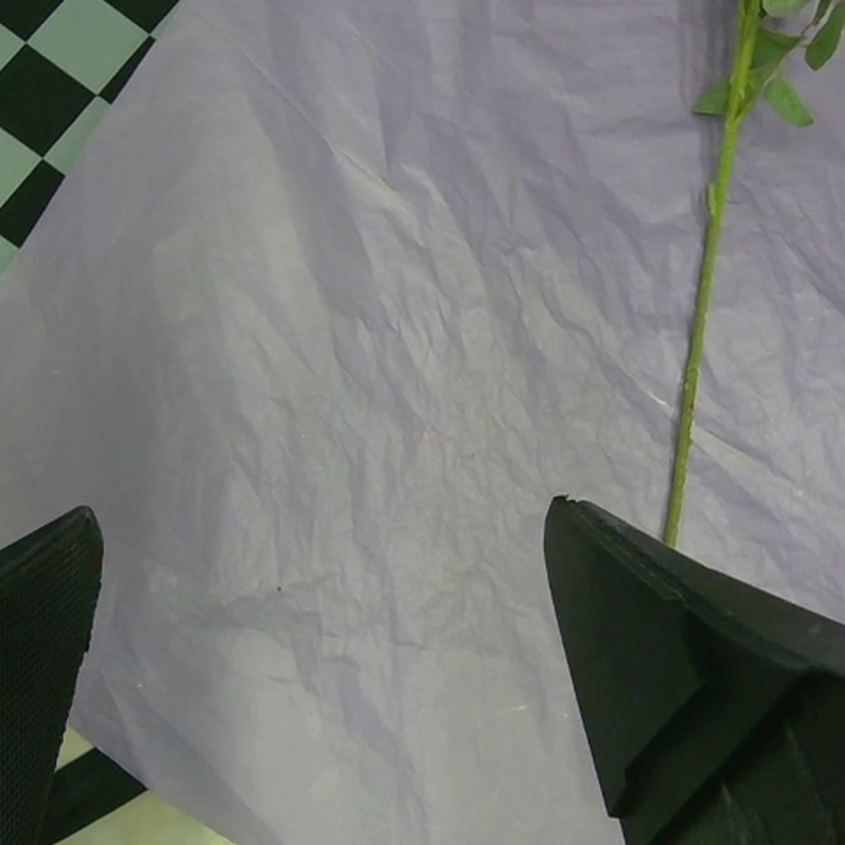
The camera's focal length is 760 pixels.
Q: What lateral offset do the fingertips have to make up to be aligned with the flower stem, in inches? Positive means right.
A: 8.0
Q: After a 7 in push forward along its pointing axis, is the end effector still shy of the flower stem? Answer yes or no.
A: Yes
